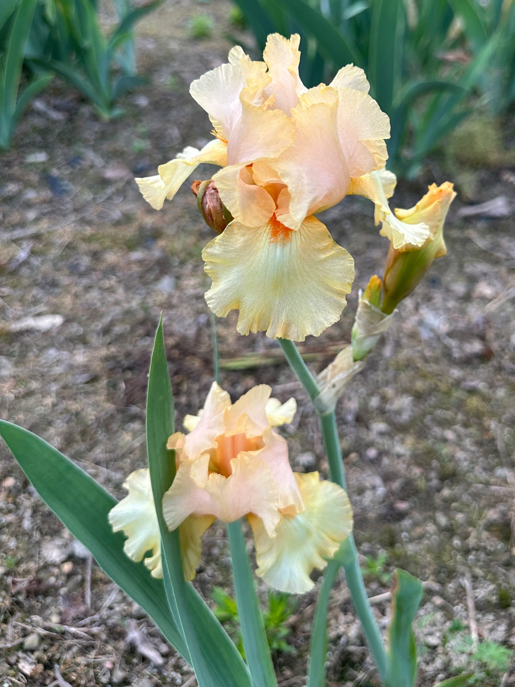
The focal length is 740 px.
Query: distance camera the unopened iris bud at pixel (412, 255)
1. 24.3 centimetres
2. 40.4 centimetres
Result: 2. 40.4 centimetres
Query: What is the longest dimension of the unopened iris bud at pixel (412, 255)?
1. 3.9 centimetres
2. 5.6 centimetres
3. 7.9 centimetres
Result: 3. 7.9 centimetres
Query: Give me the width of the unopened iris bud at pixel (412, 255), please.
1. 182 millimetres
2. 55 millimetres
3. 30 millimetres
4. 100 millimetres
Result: 3. 30 millimetres
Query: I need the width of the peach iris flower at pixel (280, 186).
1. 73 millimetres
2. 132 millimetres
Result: 2. 132 millimetres
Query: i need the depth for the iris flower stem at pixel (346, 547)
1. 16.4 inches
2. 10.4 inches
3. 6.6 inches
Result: 1. 16.4 inches
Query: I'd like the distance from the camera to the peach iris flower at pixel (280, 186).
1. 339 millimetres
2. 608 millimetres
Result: 1. 339 millimetres
